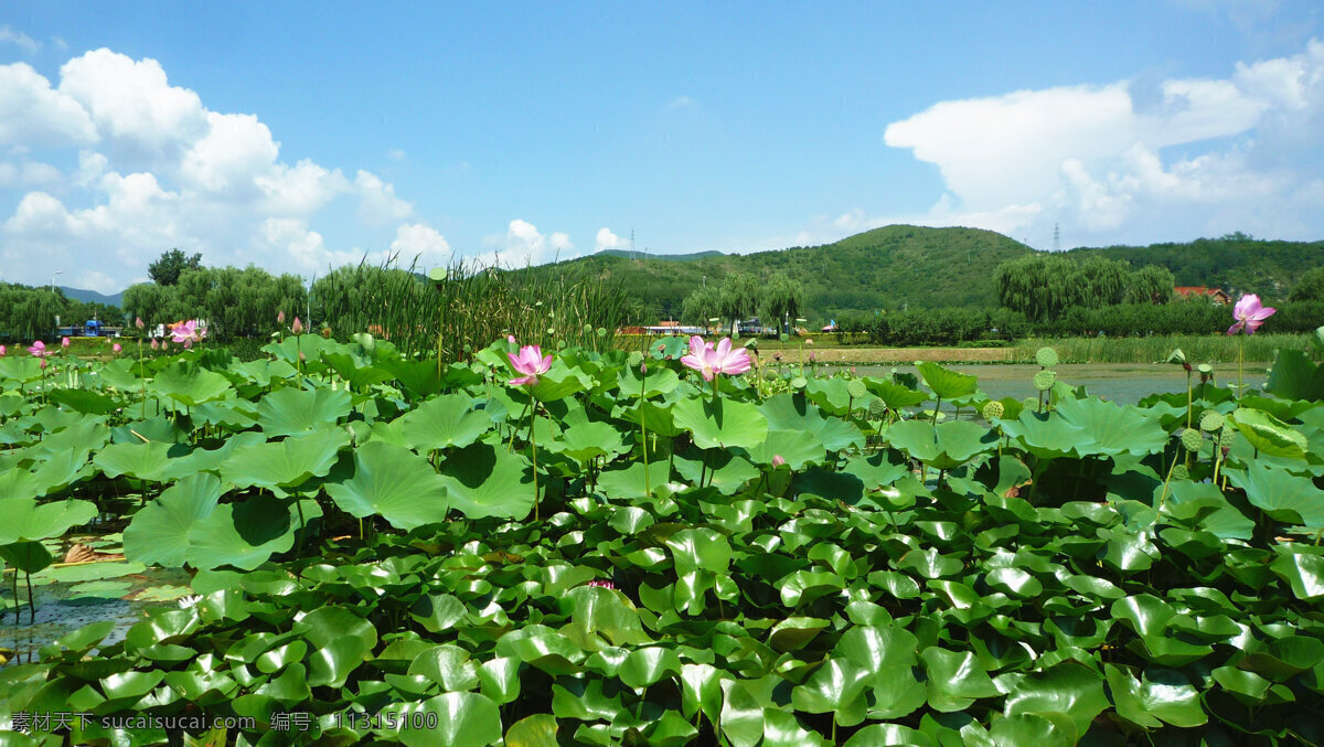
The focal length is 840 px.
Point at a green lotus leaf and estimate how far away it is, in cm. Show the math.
Position in the image: (285, 460)
Opposite edges: (221, 476), (349, 444)
Span in the image = sqrt((349 - 221)^2 + (476 - 444)^2) = 132 px
Real span ≈ 42.0 cm
Distance from the camera = focal length * real span / span in the image = 840 * 42.0 / 132 = 267.3 cm
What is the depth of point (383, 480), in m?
2.735
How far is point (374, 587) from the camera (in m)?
2.451
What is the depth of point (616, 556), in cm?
259.3
